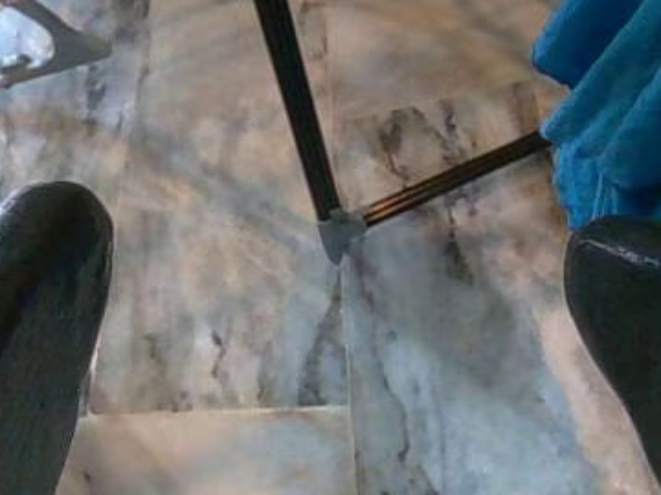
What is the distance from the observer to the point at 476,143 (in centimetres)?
105.6

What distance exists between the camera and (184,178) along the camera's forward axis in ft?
3.406

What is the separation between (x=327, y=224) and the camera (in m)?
0.898

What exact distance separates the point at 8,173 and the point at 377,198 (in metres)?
0.530

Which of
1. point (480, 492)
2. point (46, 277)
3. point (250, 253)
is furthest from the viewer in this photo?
point (250, 253)

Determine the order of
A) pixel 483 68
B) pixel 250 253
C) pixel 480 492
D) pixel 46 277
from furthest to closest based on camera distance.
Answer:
1. pixel 483 68
2. pixel 250 253
3. pixel 480 492
4. pixel 46 277

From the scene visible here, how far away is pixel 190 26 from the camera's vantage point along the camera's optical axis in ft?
3.929

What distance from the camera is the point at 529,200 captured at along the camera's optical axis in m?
1.001

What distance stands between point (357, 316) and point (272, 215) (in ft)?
0.605

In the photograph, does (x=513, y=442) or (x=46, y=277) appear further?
(x=513, y=442)

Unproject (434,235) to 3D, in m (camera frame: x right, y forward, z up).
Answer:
(0.136, 0.979, 0.016)

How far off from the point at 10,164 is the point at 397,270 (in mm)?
580

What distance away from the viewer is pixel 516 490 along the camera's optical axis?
81.8cm

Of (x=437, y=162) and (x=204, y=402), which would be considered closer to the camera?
(x=204, y=402)

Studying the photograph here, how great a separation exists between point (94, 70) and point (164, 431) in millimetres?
599

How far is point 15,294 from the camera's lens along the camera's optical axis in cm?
7.2

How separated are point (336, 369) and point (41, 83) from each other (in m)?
0.662

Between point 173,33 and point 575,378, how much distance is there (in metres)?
0.794

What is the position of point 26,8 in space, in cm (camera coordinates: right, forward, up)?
(-41.7, 99.7, 33.0)

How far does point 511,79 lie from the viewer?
3.668 ft

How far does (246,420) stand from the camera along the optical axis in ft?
2.839

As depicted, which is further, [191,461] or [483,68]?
[483,68]

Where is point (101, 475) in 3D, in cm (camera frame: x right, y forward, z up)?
(-25.3, 84.1, -25.3)
